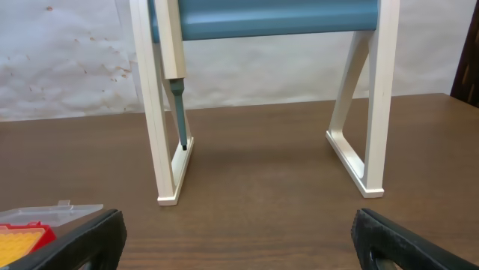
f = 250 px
Distance from the fingertips to the white leg at [170, 169]: 0.257 m.
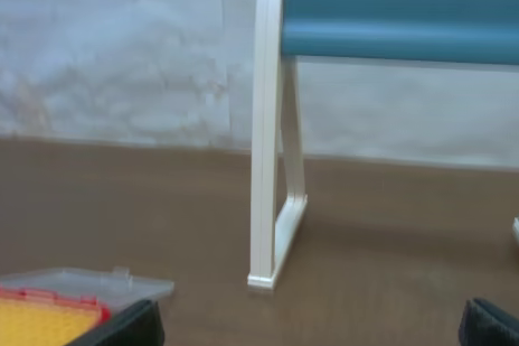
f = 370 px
Distance from the fingertips to the white leg at [272, 232]: 0.245 m.
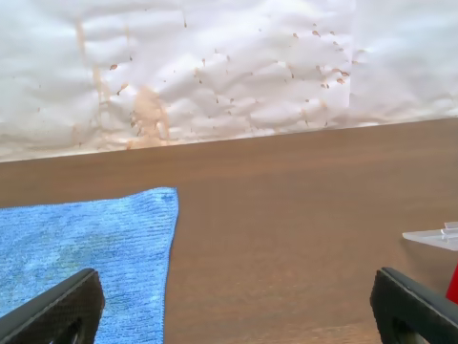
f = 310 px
Distance from the fingertips to the blue cloth at [22, 247]: 0.393 m.
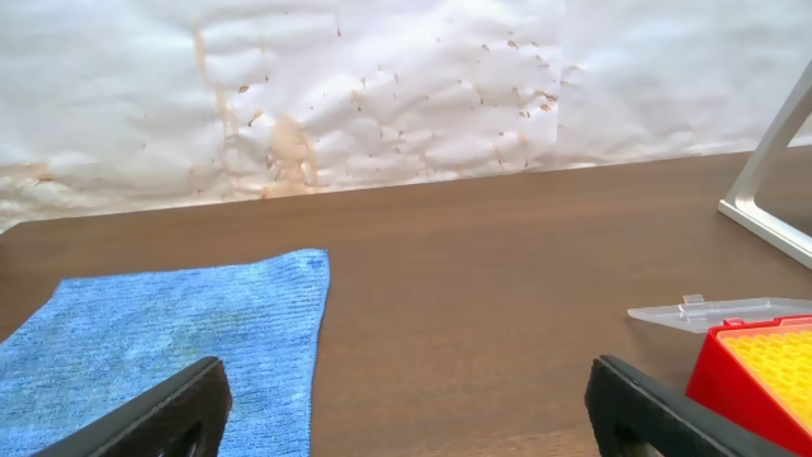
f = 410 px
Distance from the fingertips to the blue cloth at [119, 330]: 0.391 m.
